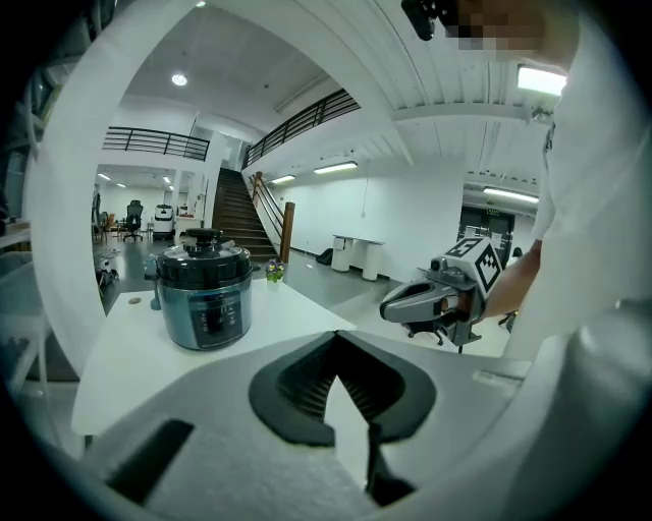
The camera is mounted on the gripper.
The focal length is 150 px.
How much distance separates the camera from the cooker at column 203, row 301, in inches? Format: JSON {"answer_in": 10.2}
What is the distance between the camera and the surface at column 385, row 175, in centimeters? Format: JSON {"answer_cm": 296.5}
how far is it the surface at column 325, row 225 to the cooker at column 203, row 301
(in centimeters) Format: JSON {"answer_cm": 395.6}
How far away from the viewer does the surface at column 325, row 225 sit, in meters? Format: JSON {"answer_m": 4.094}
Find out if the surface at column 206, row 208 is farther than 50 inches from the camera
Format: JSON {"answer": true}
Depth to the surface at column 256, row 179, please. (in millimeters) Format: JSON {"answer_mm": 4195}
